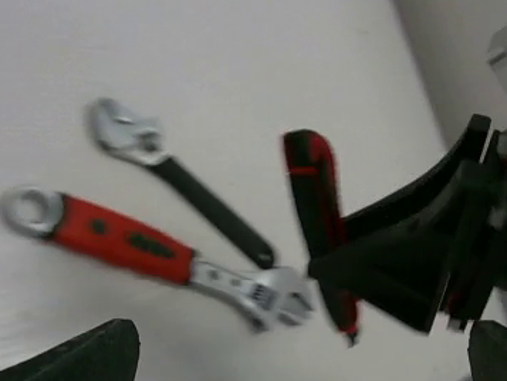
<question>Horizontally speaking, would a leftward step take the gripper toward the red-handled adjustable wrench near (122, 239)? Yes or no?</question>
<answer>Yes.</answer>
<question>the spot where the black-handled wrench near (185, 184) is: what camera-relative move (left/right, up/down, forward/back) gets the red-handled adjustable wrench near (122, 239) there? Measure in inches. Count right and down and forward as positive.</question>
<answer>1.1, -1.9, 2.3</answer>
